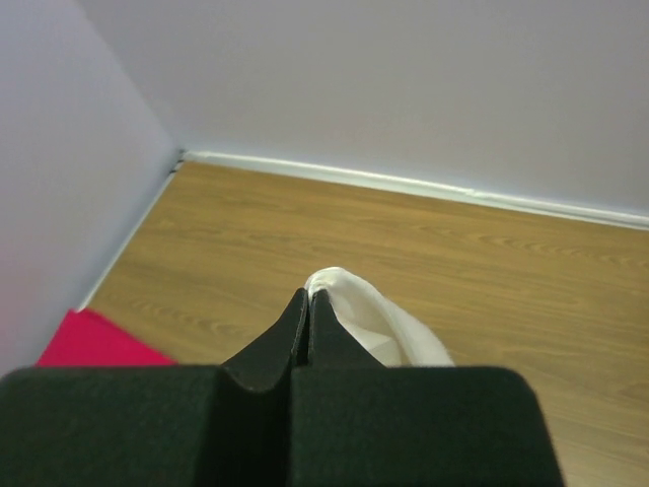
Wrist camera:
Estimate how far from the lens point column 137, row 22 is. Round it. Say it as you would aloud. Twenty-four inches.
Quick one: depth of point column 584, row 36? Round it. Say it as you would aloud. Sixteen inches.
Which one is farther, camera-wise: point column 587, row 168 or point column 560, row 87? Point column 587, row 168.
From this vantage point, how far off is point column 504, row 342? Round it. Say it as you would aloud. Twenty inches.
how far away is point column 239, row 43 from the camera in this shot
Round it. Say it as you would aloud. Twenty-three inches.
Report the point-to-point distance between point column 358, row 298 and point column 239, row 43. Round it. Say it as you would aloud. Twenty-one inches.
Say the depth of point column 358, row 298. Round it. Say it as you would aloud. Seven inches.
